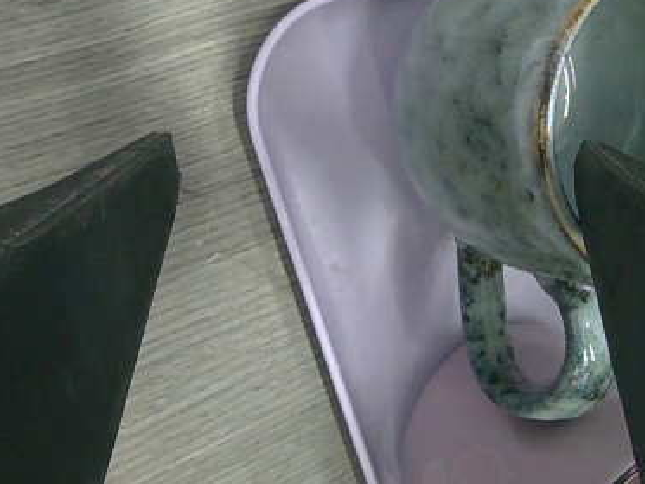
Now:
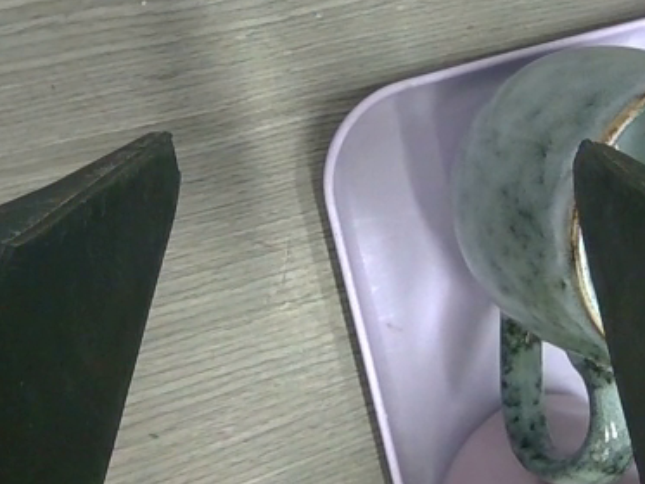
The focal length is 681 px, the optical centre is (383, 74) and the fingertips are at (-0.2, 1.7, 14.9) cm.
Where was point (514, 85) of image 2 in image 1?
out of view
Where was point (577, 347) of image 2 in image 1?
[548, 266]
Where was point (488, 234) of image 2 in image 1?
[440, 151]
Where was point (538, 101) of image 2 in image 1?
out of view
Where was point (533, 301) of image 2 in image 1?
[496, 220]
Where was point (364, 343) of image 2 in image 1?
[307, 290]
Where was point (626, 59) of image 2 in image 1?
out of view
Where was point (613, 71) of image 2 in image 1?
out of view
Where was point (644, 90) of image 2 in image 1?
out of view
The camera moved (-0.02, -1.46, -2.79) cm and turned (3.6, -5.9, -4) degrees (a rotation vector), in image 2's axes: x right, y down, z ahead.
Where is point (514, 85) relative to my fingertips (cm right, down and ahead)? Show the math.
Match in image 1: out of view, so can't triangulate
Estimated depth ≈ 21.0 cm
Right of the camera = (x - centre x) × depth / focal length = (514 - 383) × 21.0 / 681 = 4.0 cm
Down from the camera = (y - centre y) × depth / focal length = (85 - 74) × 21.0 / 681 = 0.3 cm
Offset = (right, down, depth) - fingertips = (4.0, 0.3, 21.0) - (-0.2, 1.7, 14.9) = (4.2, -1.4, 6.1) cm
Between the fingers? no
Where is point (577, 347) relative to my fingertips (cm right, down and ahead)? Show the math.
Match in image 1: (548, 266)
Lens distortion: small
Corrected for the turn = (548, 266) rotated by (-3.6, 5.9, 4) degrees = (612, 334)
Disparity in x = 612 - 577 = 35 px
Pixels from centre = 612 - 383 = 229 px
Depth = (focal length × move right - pixels from centre × move ahead) / disparity = (681 × (-0.02) - 229 × (-2.79)) / 35 = (-13.62 - (-638.91)) / 35 = 625.29 / 35 = 17.9 cm
Right of the camera = (x - centre x) × depth / focal length = (577 - 383) × 17.9 / 681 = 5.1 cm
Down from the camera = (y - centre y) × depth / focal length = (347 - 74) × 17.9 / 681 = 7.2 cm
Offset = (right, down, depth) - fingertips = (5.1, 7.2, 17.9) - (-0.2, 1.7, 14.9) = (5.3, 5.5, 3.0) cm
Between the fingers? no
